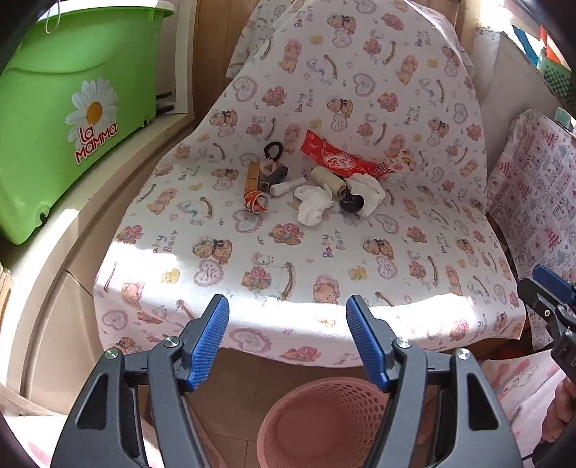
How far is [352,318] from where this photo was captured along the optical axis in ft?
0.335

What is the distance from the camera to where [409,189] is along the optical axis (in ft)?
1.072

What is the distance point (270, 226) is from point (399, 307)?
0.148 m

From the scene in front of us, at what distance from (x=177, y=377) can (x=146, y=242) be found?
0.171 meters

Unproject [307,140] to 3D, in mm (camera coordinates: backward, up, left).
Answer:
(-282, 138, -30)

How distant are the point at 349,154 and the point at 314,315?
0.853 feet

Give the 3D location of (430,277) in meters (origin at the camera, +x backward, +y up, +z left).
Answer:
(-0.204, -0.040, -0.158)

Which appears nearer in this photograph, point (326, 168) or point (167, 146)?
point (326, 168)

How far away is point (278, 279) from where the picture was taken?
0.184m

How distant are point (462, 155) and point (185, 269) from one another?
44.6cm

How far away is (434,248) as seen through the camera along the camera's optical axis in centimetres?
23.5

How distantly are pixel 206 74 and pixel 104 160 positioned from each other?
0.414 meters

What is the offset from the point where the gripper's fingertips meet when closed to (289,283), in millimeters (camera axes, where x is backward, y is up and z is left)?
(-51, -1, -3)

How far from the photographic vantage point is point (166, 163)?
29.6 cm

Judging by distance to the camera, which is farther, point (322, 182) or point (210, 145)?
point (210, 145)

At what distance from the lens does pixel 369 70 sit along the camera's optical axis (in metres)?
0.218

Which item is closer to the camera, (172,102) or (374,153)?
(374,153)

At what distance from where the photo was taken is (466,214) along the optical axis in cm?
31.5

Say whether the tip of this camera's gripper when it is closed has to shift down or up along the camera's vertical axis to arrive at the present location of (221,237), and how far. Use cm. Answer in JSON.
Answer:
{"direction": "up", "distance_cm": 3.8}

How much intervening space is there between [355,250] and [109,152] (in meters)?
0.411

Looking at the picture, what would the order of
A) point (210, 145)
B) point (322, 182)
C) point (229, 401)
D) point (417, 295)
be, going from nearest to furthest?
point (417, 295) < point (322, 182) < point (210, 145) < point (229, 401)

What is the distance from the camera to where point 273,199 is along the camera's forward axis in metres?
0.254

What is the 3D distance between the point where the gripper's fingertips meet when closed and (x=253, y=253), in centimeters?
7.8

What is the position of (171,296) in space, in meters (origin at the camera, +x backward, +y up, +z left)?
(-0.157, -0.045, 0.093)

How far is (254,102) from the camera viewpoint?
9.68 inches

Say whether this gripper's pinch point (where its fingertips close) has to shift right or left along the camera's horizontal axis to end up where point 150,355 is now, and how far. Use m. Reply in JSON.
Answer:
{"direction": "left", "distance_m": 0.050}

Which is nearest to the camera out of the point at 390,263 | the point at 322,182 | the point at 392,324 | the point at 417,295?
the point at 392,324
